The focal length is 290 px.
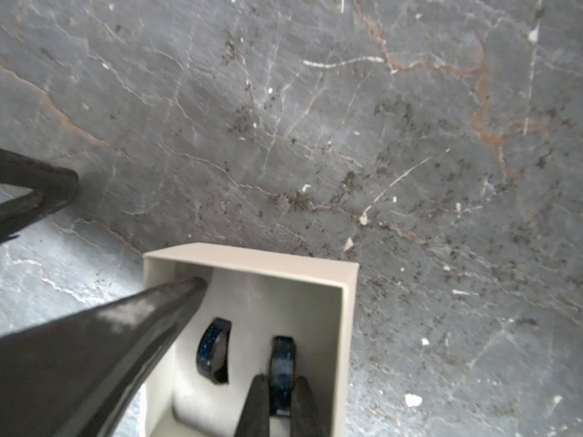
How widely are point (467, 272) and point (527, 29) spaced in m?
0.094

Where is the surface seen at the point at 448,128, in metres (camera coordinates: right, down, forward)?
(0.065, -0.034, 0.120)

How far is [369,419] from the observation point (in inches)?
5.22

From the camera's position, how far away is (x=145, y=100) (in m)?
0.121

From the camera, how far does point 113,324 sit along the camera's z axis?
0.063 m

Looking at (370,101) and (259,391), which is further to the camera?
(370,101)

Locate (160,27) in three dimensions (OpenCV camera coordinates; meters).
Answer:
(-0.054, -0.073, 0.118)

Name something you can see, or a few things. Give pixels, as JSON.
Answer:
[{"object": "lift-off lid box", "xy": [250, 257]}]

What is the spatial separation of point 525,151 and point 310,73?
0.309 feet

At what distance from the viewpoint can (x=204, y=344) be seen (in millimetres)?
113

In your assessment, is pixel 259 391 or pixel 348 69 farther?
pixel 348 69

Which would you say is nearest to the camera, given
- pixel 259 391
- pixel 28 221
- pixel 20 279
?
pixel 259 391

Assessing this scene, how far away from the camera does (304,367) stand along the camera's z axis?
0.371 feet

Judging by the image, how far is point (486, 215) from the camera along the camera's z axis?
12.3 centimetres

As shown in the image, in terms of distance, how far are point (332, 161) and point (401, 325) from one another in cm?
7.5

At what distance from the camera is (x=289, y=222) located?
0.409 ft

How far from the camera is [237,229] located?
0.411ft

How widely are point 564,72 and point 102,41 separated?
18.9 centimetres
